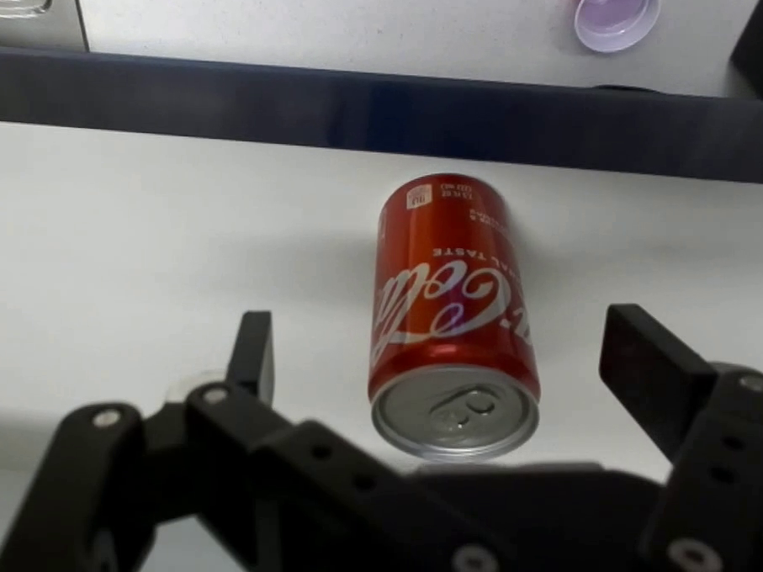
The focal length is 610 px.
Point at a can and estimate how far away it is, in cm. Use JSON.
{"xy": [453, 364], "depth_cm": 18.9}
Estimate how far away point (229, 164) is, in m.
0.27
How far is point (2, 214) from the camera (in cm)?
30.1
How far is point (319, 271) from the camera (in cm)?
30.5
